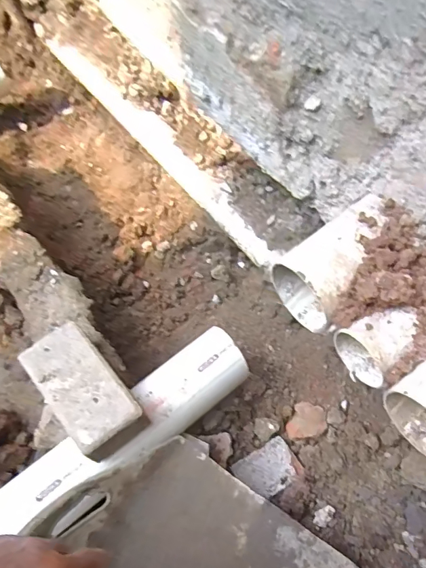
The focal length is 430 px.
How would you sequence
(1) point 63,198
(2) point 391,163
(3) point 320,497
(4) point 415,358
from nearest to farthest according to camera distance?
(4) point 415,358 → (2) point 391,163 → (3) point 320,497 → (1) point 63,198

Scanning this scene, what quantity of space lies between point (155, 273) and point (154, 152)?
35.4 cm

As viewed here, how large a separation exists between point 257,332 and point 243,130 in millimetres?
384

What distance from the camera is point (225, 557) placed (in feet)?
1.830

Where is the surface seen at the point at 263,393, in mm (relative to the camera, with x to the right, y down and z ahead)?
(103, 226, 847)

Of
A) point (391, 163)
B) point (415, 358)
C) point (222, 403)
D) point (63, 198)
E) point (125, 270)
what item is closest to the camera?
point (415, 358)

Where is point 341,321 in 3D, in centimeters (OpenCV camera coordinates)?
(16.3, 5.0, 53.3)

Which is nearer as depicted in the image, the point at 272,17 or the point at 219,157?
the point at 272,17

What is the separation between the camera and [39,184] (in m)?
1.421

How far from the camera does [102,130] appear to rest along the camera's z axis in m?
1.496

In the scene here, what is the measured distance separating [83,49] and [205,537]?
1438 mm

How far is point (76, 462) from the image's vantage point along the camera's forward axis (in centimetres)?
65.6

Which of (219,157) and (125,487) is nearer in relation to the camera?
(125,487)

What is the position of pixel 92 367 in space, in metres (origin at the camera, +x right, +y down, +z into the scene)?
(-0.185, 0.134, 0.680)

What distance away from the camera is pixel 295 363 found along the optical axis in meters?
0.873

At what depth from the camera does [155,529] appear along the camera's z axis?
23.35 inches

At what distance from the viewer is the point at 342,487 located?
66.6 centimetres

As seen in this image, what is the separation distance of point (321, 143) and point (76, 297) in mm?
507

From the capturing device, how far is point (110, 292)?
1096 mm

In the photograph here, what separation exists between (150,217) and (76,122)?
559mm

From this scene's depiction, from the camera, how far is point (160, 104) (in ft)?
4.312

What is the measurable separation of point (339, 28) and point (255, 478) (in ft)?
2.214
